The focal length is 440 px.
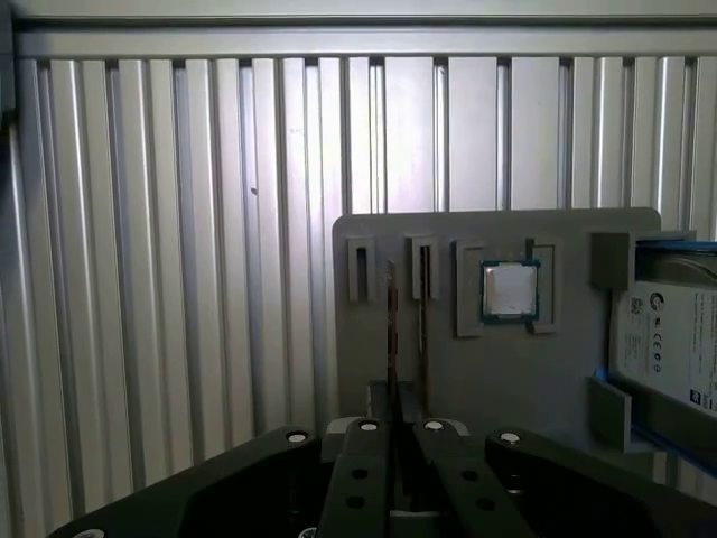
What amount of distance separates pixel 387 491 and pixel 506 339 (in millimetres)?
207

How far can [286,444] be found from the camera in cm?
10.6

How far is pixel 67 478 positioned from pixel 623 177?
1.328 feet

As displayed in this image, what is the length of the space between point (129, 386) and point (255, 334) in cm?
8.7

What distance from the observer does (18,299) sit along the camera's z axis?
0.271 meters

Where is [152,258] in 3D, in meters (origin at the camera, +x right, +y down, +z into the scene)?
(-0.128, -0.010, 0.272)

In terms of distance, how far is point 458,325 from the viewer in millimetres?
266

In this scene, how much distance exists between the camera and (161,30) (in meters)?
0.260

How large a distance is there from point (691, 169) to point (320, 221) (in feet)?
0.783

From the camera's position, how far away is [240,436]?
0.928ft

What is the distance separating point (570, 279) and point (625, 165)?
0.271ft

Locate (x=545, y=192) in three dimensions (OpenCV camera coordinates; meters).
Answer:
(0.116, -0.051, 0.277)

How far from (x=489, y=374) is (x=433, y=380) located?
0.117 feet

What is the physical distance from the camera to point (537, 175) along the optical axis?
10.86 inches

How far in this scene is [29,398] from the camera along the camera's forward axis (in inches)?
10.90

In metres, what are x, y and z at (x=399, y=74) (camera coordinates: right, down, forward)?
(0.024, -0.121, 0.268)

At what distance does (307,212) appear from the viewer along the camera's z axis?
27.3 centimetres

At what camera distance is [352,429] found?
0.117 metres
